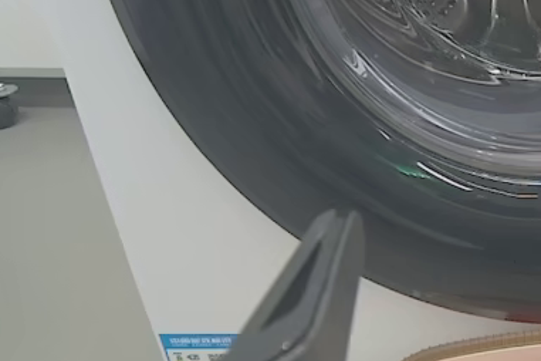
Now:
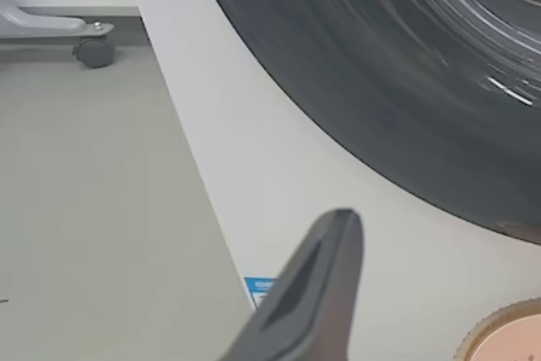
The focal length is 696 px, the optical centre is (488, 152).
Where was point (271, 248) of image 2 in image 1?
[186, 306]
